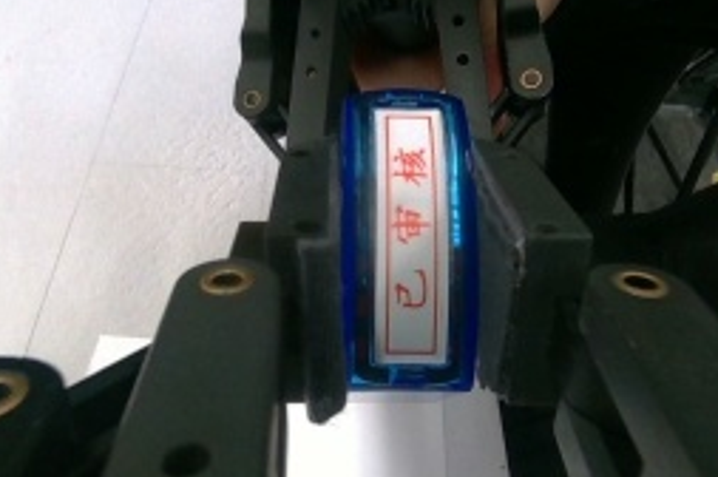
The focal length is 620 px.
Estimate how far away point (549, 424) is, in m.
0.26
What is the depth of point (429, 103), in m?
0.11
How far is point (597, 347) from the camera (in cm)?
7.6
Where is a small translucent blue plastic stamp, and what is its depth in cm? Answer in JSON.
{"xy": [410, 228], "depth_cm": 10.3}
